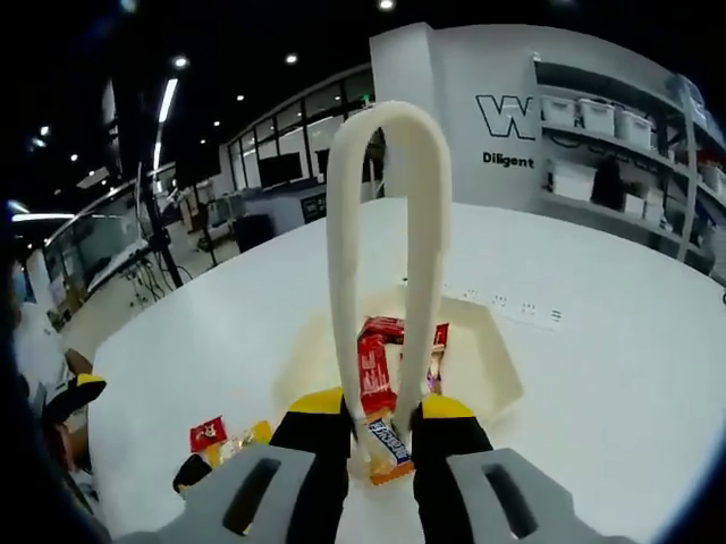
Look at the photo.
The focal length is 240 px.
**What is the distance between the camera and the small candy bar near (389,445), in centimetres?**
10.2 centimetres

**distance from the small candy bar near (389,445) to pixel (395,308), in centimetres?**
19.9 centimetres

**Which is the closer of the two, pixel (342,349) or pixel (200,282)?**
pixel (342,349)

